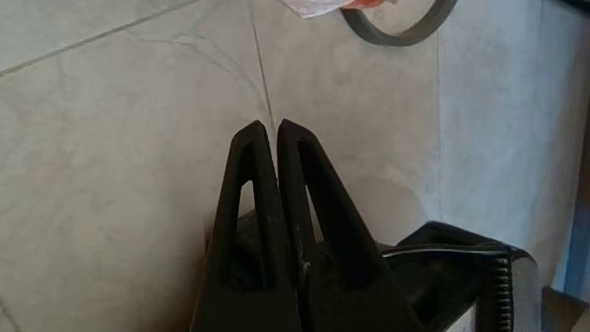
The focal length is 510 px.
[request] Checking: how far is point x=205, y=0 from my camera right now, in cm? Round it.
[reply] approximately 44 centimetres
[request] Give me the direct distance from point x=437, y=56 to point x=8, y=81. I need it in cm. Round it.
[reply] approximately 56 centimetres
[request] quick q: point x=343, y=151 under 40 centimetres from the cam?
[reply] no
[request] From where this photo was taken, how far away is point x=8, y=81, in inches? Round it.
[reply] approximately 14 inches
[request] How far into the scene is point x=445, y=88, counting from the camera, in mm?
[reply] approximately 752 millimetres
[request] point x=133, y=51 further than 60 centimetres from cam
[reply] no
